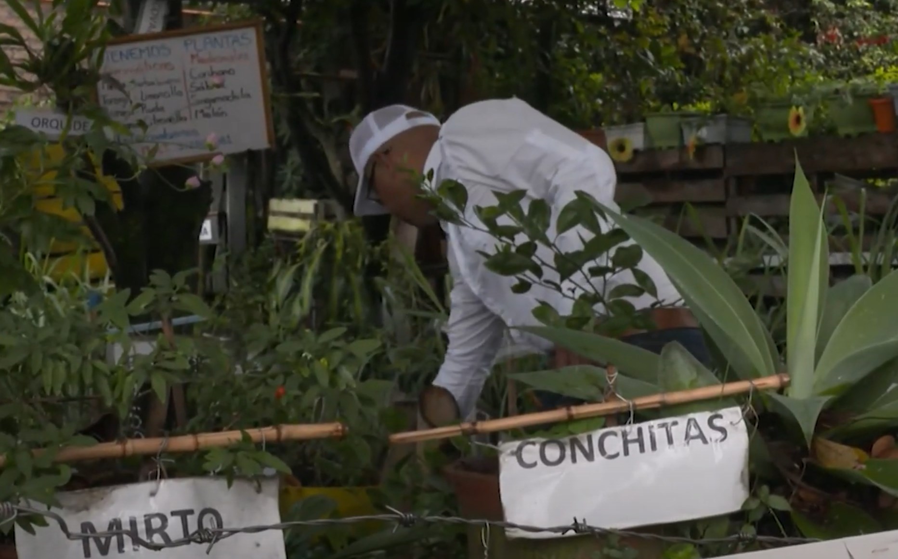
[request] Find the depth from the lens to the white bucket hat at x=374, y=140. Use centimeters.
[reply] 354.0 cm
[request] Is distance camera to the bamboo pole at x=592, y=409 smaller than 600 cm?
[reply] yes
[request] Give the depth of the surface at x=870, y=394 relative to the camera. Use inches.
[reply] 105.4 in
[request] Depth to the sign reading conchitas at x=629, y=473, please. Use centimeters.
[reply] 257.6 cm
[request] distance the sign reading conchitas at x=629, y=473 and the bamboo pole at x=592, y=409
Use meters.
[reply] 0.103 m
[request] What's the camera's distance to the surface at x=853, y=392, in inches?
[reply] 105.5 in
